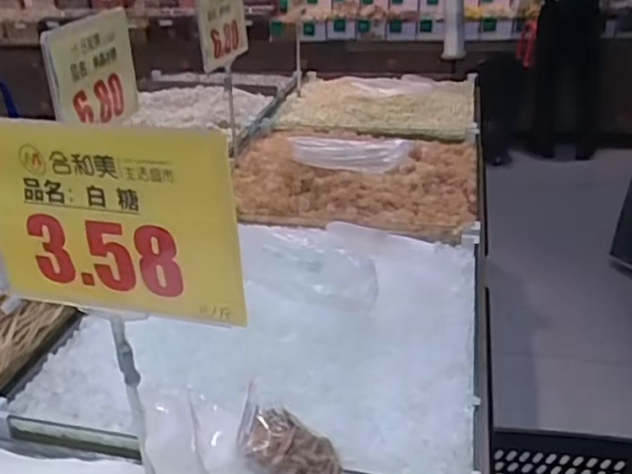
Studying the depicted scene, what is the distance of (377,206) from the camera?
5.633 ft

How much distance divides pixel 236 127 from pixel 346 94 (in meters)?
0.542

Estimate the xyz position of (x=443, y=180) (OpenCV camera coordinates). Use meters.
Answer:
(0.365, -0.161, 1.888)

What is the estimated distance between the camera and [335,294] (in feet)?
3.674

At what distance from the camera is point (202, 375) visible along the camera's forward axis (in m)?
1.018

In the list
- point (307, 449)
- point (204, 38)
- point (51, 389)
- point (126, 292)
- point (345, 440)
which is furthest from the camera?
point (204, 38)

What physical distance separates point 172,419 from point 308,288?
0.383 meters

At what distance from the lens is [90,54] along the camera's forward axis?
1132mm

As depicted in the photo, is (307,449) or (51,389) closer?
(307,449)

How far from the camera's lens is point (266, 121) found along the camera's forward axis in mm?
2312

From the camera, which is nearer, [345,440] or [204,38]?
[345,440]

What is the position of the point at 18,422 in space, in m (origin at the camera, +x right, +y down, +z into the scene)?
(-0.463, 0.289, 0.995)

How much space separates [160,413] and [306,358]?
302 mm

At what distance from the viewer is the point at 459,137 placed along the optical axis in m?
2.283

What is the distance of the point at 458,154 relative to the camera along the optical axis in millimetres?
2132

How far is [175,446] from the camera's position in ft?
2.613

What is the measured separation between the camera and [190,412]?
0.787 m

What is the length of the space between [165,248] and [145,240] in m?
0.022

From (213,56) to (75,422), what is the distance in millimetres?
1066

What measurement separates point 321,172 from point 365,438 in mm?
929

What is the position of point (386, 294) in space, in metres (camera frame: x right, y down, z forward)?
(0.130, 0.108, 1.221)

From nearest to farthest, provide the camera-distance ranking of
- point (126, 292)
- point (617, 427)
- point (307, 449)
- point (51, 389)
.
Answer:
point (126, 292) < point (307, 449) < point (51, 389) < point (617, 427)
